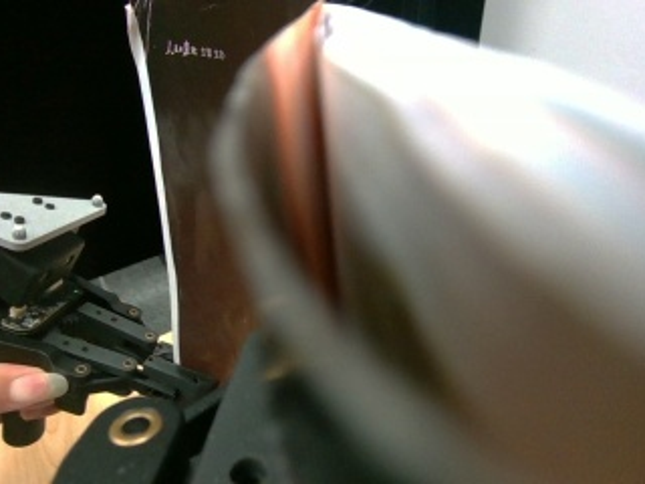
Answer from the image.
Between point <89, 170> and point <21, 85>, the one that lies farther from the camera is point <89, 170>.
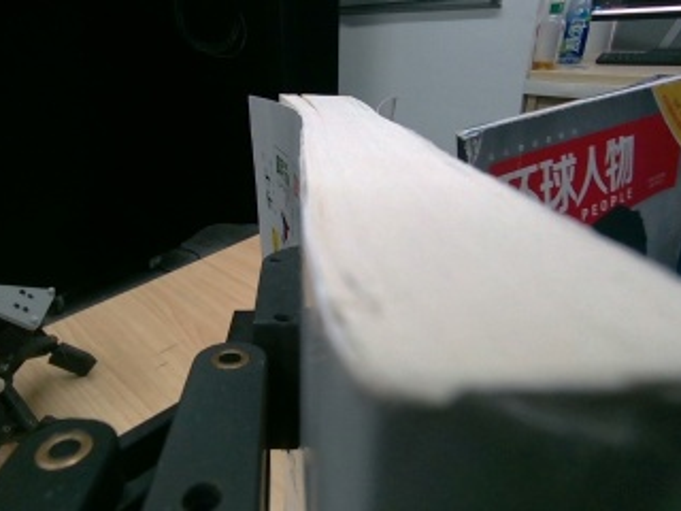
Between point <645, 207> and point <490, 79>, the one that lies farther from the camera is point <490, 79>.
